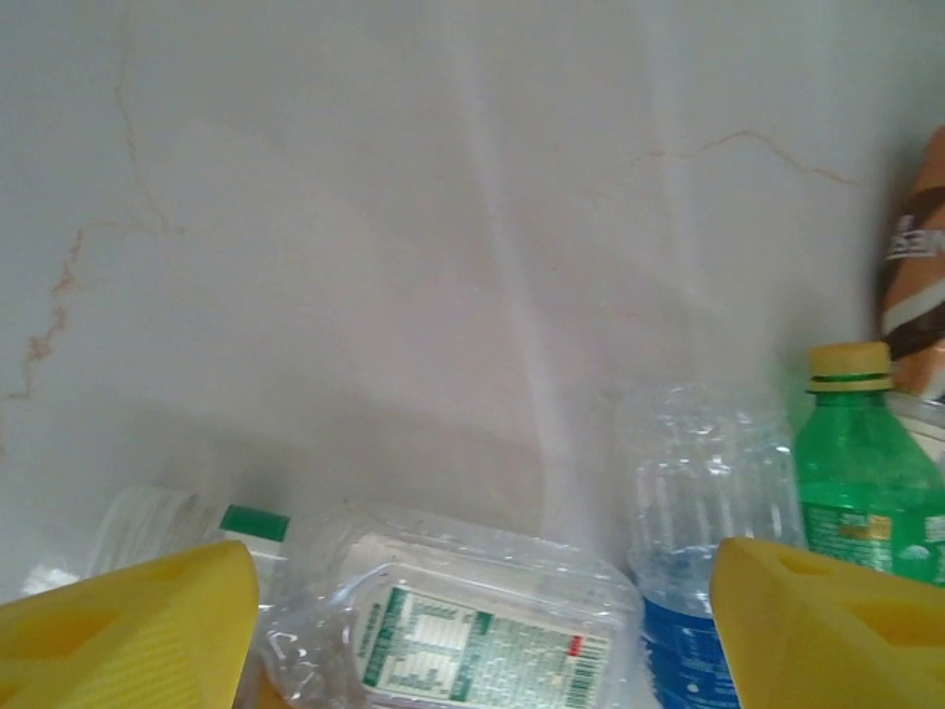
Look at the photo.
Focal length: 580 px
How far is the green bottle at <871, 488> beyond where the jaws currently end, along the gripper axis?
roughly 10.9 cm
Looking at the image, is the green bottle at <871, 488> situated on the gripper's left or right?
right
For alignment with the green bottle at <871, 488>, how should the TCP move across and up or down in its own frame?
right: 15.1 cm / down: 7.0 cm
